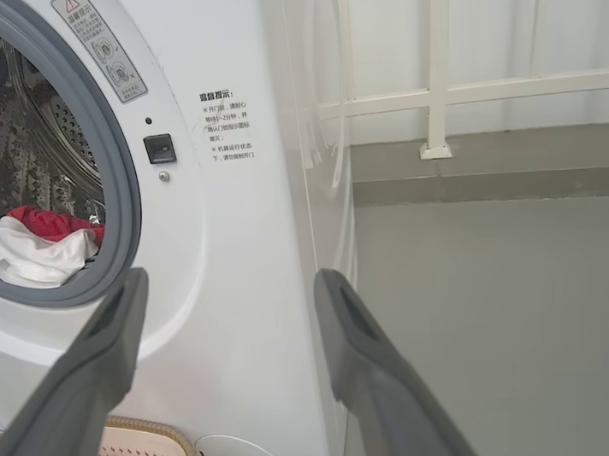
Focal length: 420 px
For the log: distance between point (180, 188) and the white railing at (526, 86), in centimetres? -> ~92.5 cm
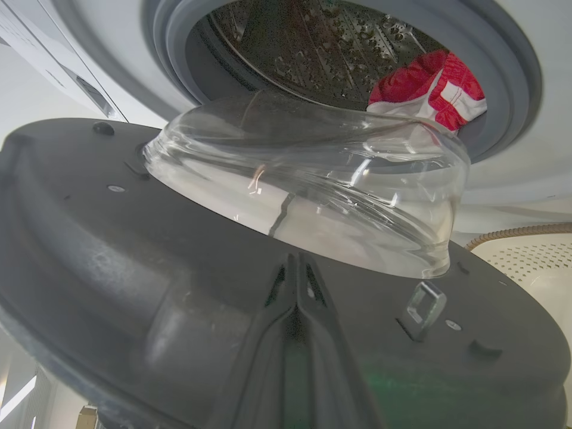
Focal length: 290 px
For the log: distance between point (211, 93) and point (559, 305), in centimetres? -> ~57.0 cm
